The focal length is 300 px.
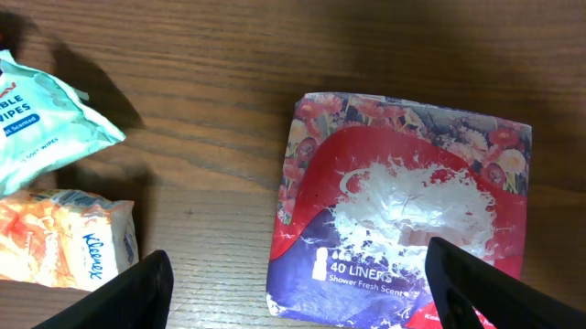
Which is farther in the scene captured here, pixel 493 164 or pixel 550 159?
pixel 550 159

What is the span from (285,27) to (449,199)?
15.5cm

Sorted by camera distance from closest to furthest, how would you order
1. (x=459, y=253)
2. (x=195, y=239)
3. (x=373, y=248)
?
(x=459, y=253), (x=373, y=248), (x=195, y=239)

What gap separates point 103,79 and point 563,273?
347 millimetres

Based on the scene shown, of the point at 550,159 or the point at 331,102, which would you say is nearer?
the point at 331,102

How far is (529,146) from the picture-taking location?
15.3 cm

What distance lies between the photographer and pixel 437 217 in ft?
0.468

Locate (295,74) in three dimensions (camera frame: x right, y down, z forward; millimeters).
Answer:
(4, -62, 209)

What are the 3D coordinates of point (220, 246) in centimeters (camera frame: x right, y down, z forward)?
(-4.7, 5.6, 20.0)

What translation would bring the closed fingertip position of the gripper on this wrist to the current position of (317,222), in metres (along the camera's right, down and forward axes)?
(0.014, -0.005, 0.053)

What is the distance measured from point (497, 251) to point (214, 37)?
213 mm

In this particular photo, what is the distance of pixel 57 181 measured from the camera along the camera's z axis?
20.0cm

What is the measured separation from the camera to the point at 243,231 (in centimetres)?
20.1

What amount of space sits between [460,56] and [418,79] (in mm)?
36

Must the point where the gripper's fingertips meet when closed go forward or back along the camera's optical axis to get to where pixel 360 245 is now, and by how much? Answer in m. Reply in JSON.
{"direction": "forward", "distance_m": 0.050}

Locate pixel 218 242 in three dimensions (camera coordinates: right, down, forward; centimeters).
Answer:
(-4.8, 5.4, 20.0)

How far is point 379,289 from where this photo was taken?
0.471ft

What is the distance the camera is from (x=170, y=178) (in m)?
0.202

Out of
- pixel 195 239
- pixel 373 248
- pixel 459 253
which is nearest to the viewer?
pixel 459 253

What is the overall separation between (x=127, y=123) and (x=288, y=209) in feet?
0.436

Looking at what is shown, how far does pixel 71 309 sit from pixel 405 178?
13.5 cm

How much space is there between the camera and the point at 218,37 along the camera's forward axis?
0.209 m

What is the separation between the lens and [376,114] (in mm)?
154

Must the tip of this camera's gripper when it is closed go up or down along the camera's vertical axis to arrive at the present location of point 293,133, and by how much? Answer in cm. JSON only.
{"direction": "up", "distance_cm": 5.0}

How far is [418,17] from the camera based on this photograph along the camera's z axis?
0.703 feet

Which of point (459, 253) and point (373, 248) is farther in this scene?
point (373, 248)

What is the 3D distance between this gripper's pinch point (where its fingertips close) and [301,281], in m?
0.058
